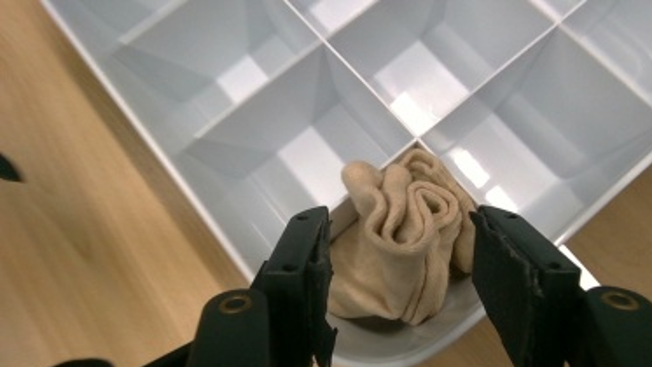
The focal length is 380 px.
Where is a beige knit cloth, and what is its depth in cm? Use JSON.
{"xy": [394, 252], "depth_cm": 12.4}
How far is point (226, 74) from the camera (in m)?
0.226
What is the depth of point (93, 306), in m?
0.208
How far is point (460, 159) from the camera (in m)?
0.206
